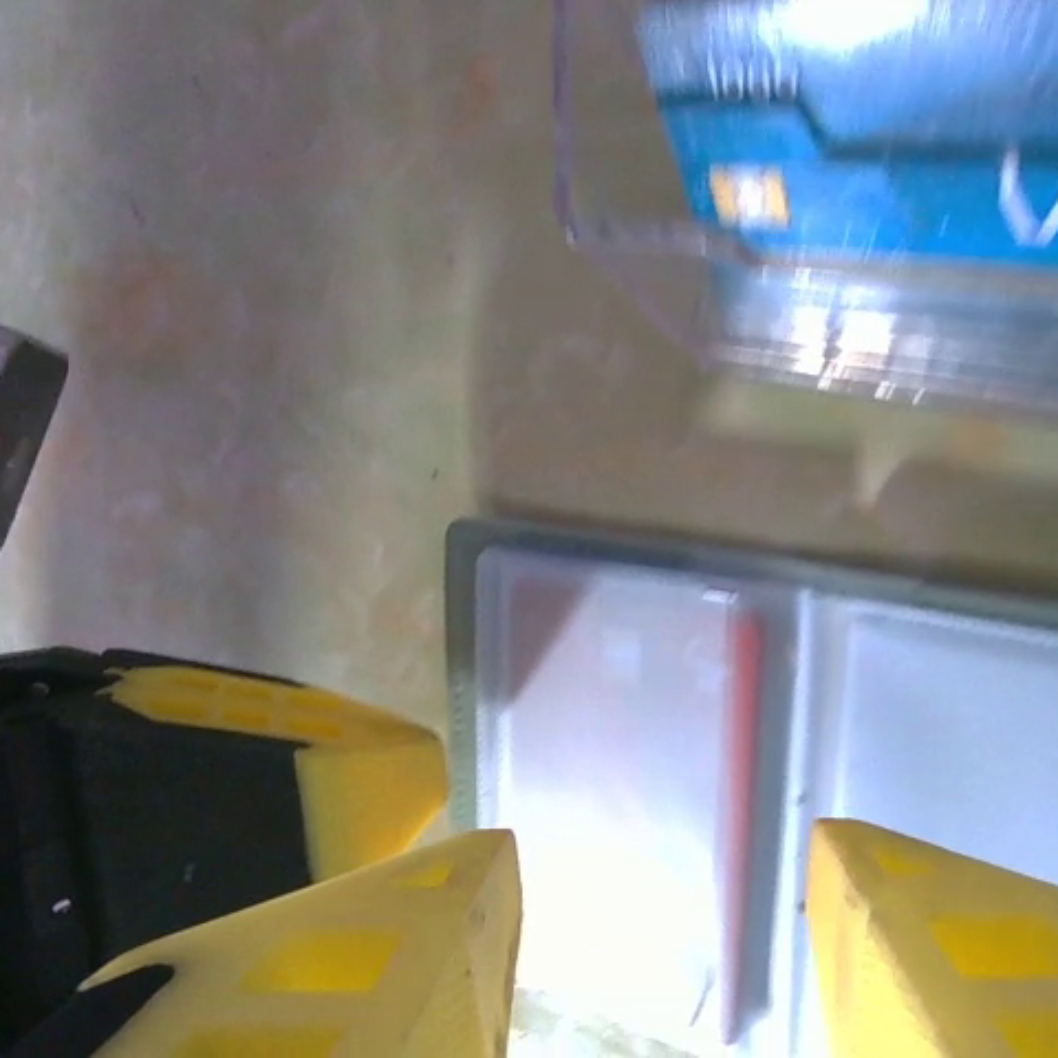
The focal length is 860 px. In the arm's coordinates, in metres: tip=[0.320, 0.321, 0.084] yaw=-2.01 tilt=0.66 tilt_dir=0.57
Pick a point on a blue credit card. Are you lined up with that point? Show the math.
Blue credit card: at (929, 188)
Where the gripper would land, going straight down: (857, 715)
Offset right in the image ≈ 0.018 m
Offset up in the image ≈ 0.076 m
Image right, in the arm's axes = (cos(yaw), sin(yaw)) = (cos(-2.01), sin(-2.01)) = (-0.425, -0.905)
Image up, in the arm's axes = (-sin(yaw), cos(yaw)) = (0.905, -0.425)
Move = offset right × image right + offset up × image up = 0.018 × (-0.425, -0.905) + 0.076 × (0.905, -0.425) = (0.061, -0.049) m
New position = tip + move = (0.320, 0.321) + (0.061, -0.049) = (0.381, 0.272) m
Length of the move = √(0.061² + (-0.049)²) = 0.078 m
Lined up (within 0.02 m)? 0.078 ≥ 0.02, so no
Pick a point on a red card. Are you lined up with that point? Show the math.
Red card: at (741, 752)
Where the gripper would land, going straight down: (857, 715)
Offset right in the image ≈ -0.021 m
Offset up in the image ≈ -0.009 m
Image right, in the arm's axes = (cos(yaw), sin(yaw)) = (cos(-2.01), sin(-2.01)) = (-0.425, -0.905)
Image up, in the arm's axes = (-sin(yaw), cos(yaw)) = (0.905, -0.425)
Move = offset right × image right + offset up × image up = -0.021 × (-0.425, -0.905) + (-0.009) × (0.905, -0.425) = (0.001, 0.023) m
New position = tip + move = (0.320, 0.321) + (0.001, 0.023) = (0.321, 0.344) m
Length of the move = √(0.001² + 0.023²) = 0.023 m
Lined up (within 0.02 m)? 0.023 ≥ 0.02, so no
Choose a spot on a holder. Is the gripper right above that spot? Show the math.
Holder: at (1039, 752)
Where the gripper would land, going straight down: (857, 715)
Offset right in the image ≈ 0.028 m
Offset up in the image ≈ -0.001 m
Image right, in the arm's axes = (cos(yaw), sin(yaw)) = (cos(-2.01), sin(-2.01)) = (-0.425, -0.905)
Image up, in the arm's axes = (-sin(yaw), cos(yaw)) = (0.905, -0.425)
Move = offset right × image right + offset up × image up = 0.028 × (-0.425, -0.905) + (-0.001) × (0.905, -0.425) = (-0.013, -0.025) m
New position = tip + move = (0.320, 0.321) + (-0.013, -0.025) = (0.307, 0.296) m
Length of the move = √((-0.013)² + (-0.025)²) = 0.028 m
Lined up (within 0.02 m)? 0.028 ≥ 0.02, so no
